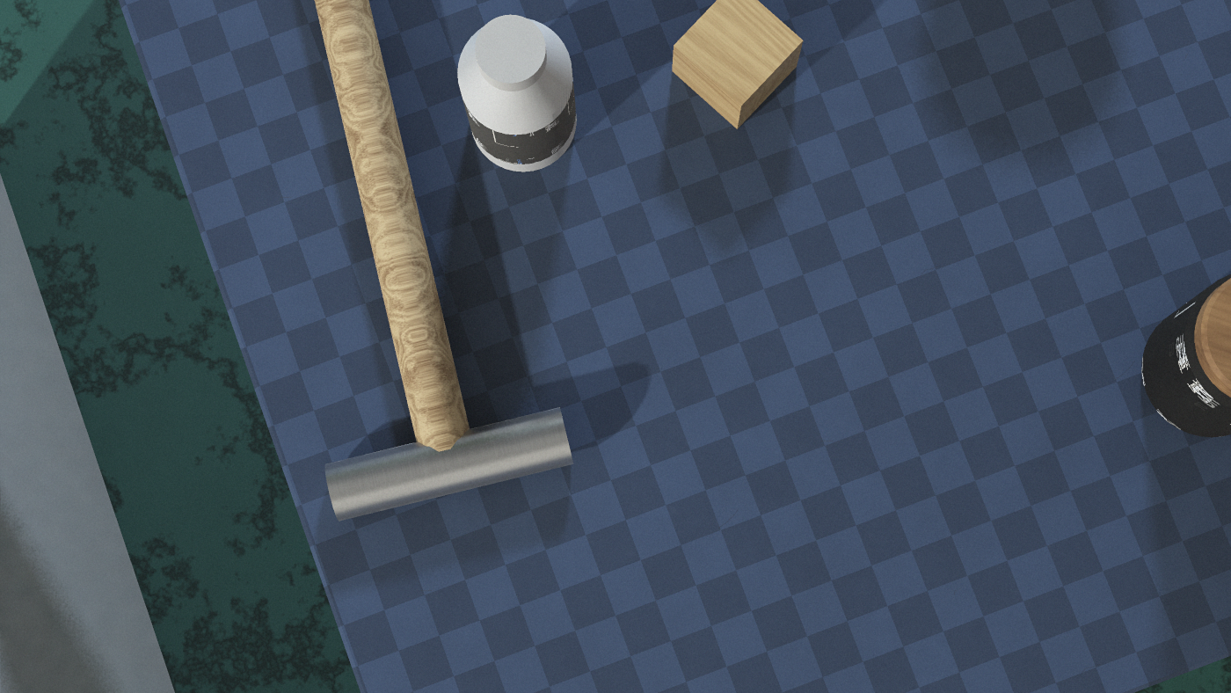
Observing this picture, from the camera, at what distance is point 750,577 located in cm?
102.7

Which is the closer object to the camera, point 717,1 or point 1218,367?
point 1218,367

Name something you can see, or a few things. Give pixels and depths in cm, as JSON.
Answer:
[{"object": "bottle", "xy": [518, 92], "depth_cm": 96.0}]

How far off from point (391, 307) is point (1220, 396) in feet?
1.212

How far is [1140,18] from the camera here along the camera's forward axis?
1.068 metres

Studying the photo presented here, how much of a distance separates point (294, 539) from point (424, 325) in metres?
0.764

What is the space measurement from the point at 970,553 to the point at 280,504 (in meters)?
0.842

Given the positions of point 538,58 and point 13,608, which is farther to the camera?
point 13,608

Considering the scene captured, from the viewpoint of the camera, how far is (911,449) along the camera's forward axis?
1.036m

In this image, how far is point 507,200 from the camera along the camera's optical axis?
41.57 inches

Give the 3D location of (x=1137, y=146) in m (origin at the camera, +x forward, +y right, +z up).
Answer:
(1.058, 0.246, 0.094)

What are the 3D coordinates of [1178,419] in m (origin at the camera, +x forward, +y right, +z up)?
(1.016, 0.256, -0.033)

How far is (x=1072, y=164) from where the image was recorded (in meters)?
1.057

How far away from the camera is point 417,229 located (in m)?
1.034

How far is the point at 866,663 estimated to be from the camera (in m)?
1.020

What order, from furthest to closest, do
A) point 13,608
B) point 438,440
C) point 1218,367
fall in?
point 13,608 > point 438,440 > point 1218,367

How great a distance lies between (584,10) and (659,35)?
0.124 ft

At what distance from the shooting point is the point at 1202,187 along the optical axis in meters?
1.054
